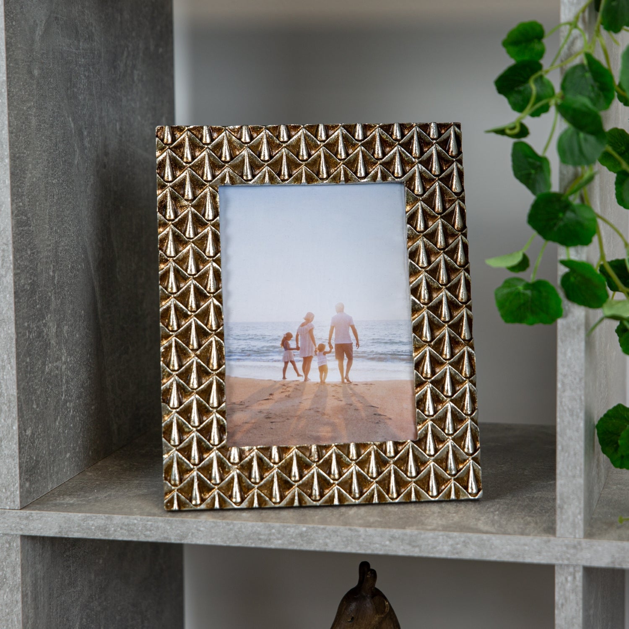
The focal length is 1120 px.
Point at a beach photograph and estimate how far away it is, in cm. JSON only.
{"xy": [317, 315], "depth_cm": 73.9}
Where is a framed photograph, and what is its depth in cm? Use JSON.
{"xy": [314, 314], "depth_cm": 74.0}
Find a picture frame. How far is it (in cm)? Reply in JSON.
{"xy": [203, 317], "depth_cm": 73.8}
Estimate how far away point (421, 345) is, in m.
0.740
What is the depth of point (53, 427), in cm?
76.7
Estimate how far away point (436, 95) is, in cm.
93.7
